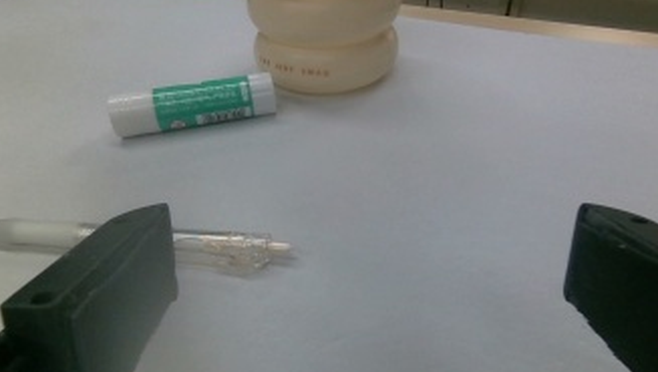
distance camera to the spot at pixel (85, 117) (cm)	28.6
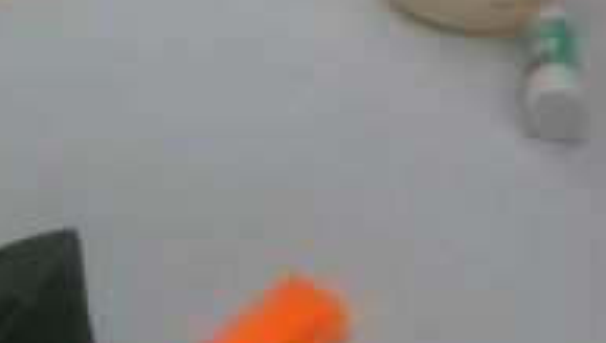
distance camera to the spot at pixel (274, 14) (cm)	39.4
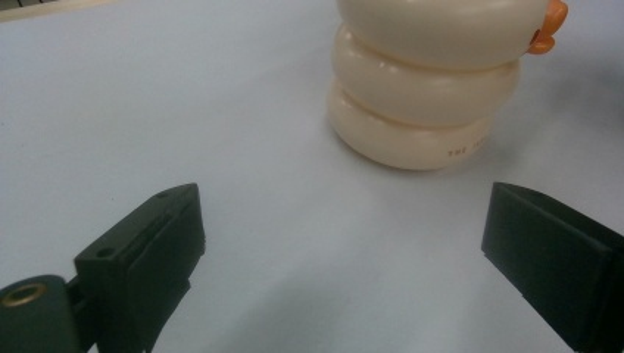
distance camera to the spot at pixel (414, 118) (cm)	15.7
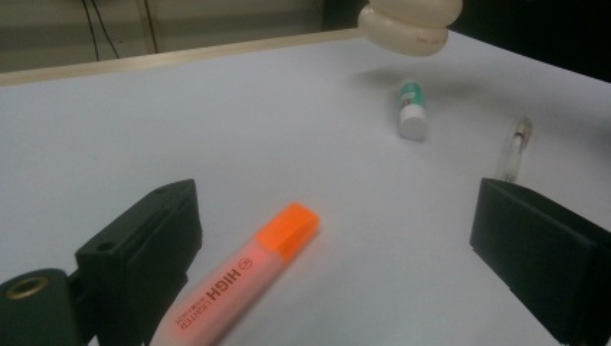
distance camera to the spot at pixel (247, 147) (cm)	27.3
